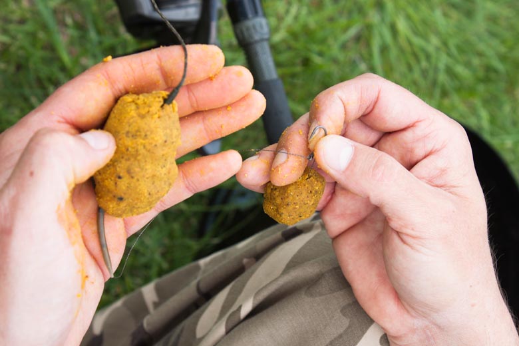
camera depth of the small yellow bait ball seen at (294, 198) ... 30.5 centimetres.
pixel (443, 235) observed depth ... 28.8 centimetres.
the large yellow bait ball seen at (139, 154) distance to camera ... 27.5 centimetres.
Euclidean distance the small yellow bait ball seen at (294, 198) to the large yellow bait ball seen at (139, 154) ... 7.7 centimetres.
